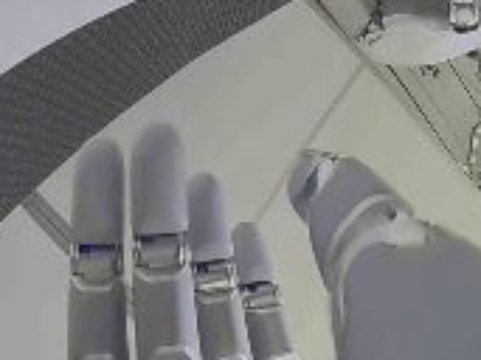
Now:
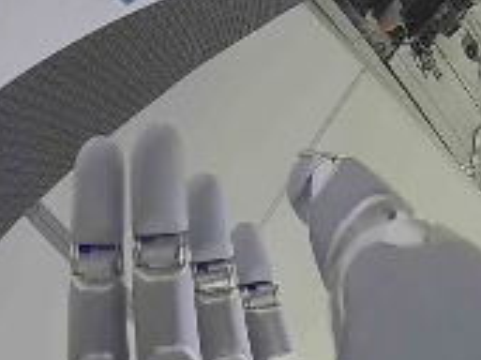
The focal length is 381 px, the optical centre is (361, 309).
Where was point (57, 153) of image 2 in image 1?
[54, 142]
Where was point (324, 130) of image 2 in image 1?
[322, 125]
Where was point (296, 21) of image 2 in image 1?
[295, 15]
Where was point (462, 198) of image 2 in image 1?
[460, 196]
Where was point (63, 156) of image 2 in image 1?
[59, 144]
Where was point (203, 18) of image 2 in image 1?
[201, 10]
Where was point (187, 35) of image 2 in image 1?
[184, 27]
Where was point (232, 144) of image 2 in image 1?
[229, 137]
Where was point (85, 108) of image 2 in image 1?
[82, 98]
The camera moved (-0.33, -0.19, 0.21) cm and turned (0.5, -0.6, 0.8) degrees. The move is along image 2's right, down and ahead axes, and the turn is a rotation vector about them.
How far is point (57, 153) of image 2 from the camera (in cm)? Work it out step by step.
Same point in image 1: (54, 142)
Lens distortion: too large to triangulate
Estimated depth ≈ 23.8 cm
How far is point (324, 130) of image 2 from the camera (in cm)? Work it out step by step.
Same point in image 1: (322, 125)
Lens distortion: too large to triangulate
Estimated depth ≈ 121.1 cm
